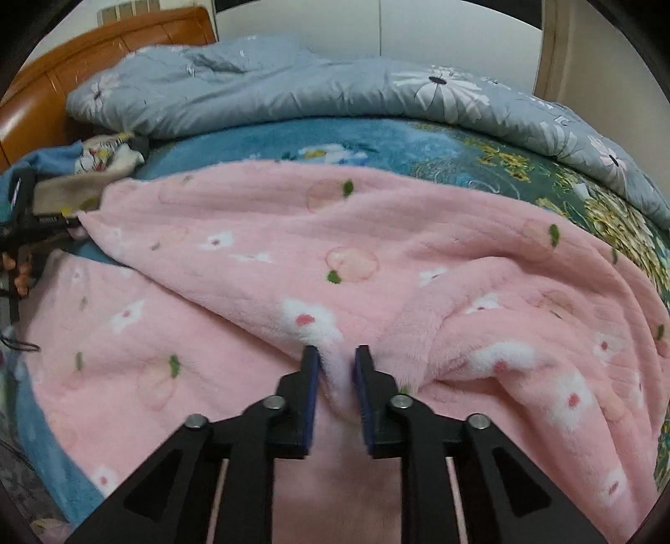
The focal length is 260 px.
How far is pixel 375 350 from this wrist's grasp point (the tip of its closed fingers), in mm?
21

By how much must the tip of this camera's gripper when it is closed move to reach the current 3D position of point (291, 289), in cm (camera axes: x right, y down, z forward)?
(-2.9, -3.5, 3.5)

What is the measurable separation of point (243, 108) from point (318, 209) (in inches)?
15.13

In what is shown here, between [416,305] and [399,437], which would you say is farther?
[416,305]

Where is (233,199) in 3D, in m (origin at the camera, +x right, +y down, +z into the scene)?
(-0.104, -0.091, 0.240)

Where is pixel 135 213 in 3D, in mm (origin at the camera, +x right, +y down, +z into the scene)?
(-267, -101, 258)

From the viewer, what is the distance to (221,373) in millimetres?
141

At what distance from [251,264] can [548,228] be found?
24.1 centimetres

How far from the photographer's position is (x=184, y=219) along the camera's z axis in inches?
9.71

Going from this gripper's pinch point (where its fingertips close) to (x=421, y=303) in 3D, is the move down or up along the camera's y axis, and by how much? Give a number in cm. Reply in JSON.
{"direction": "up", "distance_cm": 2.7}

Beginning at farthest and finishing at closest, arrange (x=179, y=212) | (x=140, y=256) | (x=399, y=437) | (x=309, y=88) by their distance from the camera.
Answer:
(x=309, y=88) → (x=179, y=212) → (x=140, y=256) → (x=399, y=437)

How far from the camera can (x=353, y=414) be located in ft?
0.384

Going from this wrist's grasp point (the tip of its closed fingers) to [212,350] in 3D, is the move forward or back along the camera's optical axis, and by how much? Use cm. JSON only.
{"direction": "forward", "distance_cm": 2.1}

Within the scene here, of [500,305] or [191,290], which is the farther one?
[191,290]

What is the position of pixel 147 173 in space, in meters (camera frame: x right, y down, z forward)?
(-0.375, -0.230, 0.378)

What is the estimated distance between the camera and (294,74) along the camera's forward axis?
0.461 meters

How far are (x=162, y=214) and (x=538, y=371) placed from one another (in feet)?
1.252

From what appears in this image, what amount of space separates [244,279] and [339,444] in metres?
0.121

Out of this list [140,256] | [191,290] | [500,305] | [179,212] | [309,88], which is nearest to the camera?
[500,305]

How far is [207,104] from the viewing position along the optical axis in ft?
1.373

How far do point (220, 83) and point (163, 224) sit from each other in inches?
22.67

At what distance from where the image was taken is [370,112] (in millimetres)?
387

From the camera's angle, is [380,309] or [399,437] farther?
[380,309]

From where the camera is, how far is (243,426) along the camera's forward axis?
0.220ft

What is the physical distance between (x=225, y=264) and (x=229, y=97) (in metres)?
0.498

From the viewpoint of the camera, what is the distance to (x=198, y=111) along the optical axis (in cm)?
41.5

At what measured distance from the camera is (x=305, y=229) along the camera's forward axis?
0.687ft
